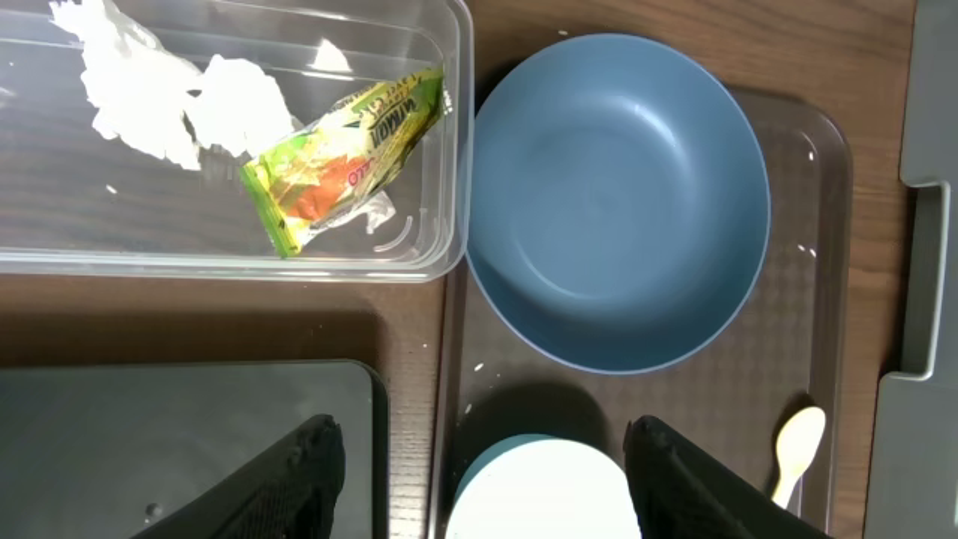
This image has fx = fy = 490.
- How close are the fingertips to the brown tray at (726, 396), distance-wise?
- The straight-line distance between the gripper tips and the brown tray at (726, 396) is 32.5 centimeters.
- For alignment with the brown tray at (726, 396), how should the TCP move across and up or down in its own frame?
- The in-plane displacement from the gripper axis to the brown tray at (726, 396) amounts to 18.1 centimeters to the right and 16.9 centimeters down.
